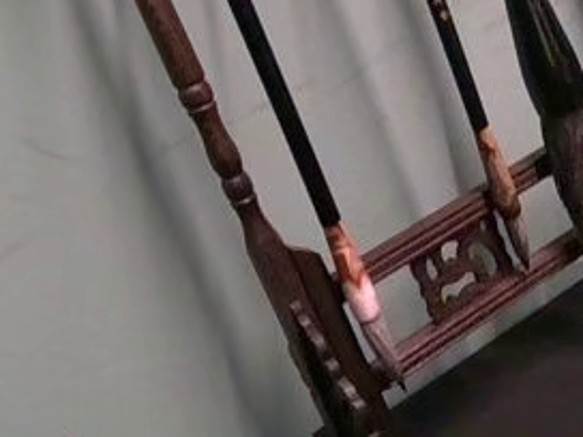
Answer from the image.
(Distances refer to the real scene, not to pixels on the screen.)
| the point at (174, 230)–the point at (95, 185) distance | 1.7 inches. |
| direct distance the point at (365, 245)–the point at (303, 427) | 3.9 inches. |
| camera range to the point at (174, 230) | 15.7 inches. |
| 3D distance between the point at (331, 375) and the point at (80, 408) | 5.7 inches. |
